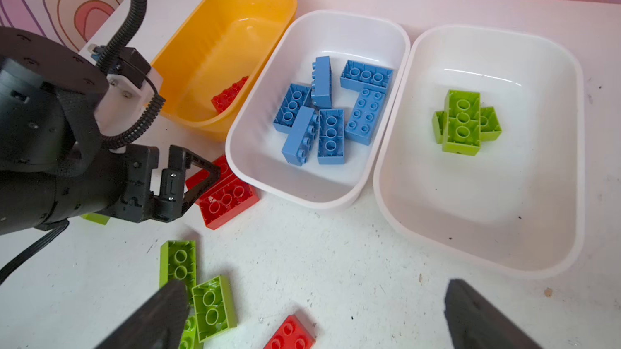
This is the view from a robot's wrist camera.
Q: To get closer to the blue brick at 359,131, which way should the gripper slide sideways in the camera's view, left or right?
A: right
Q: Would pushing the blue brick at 359,131 toward the gripper mean moving it leftward in the camera's view?
A: yes
